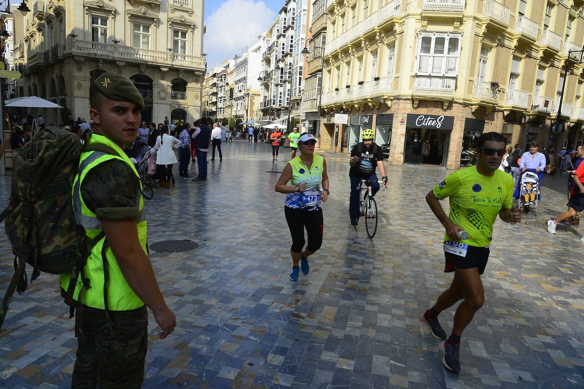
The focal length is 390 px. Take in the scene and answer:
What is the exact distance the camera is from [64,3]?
33.2m

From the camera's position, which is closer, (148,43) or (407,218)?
(407,218)

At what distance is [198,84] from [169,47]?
12.8 ft

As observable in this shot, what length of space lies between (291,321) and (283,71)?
5943 centimetres

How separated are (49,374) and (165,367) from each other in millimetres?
819

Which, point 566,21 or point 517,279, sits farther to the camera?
point 566,21

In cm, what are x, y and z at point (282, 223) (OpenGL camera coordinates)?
(-19, -59, -793)

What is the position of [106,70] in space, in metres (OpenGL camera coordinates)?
(-15.19, 10.16, -32.31)

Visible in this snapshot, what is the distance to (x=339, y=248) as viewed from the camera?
6.46 meters

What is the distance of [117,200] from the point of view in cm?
164

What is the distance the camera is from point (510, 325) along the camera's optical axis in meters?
4.05

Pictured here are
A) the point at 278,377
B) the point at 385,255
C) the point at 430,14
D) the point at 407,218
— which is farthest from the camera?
the point at 430,14

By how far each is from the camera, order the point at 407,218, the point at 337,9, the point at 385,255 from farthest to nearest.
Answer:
the point at 337,9, the point at 407,218, the point at 385,255

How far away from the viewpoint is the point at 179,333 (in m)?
3.56

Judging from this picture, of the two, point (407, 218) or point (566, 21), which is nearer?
point (407, 218)

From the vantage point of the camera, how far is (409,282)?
5113mm

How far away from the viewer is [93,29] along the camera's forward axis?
32469 millimetres

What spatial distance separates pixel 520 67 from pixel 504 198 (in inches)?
1127

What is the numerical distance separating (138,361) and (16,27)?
80.2 meters

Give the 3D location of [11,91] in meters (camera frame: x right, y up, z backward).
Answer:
(-40.07, 14.68, -56.34)

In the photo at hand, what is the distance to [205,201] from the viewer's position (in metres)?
9.85

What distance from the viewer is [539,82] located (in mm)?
29250

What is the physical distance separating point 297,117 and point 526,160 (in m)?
38.8
